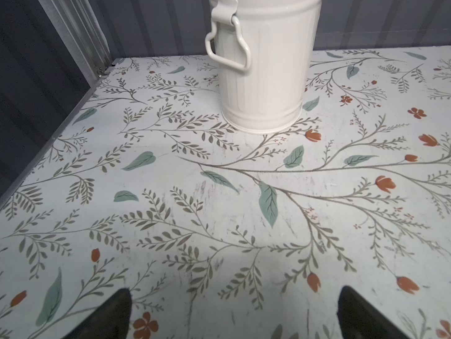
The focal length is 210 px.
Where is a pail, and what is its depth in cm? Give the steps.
Position in the image: (261, 67)
Edges: (208, 56), (308, 65)
Apparent span = √((308 - 208)² + (65 - 56)²) = 100 px
Actual span ≈ 8.6 cm
Depth = focal length · actual span / apparent span = 210 · 8.6 / 100 = 18.1 cm
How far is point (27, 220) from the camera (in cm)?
17.6
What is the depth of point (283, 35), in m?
0.151
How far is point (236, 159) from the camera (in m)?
0.199
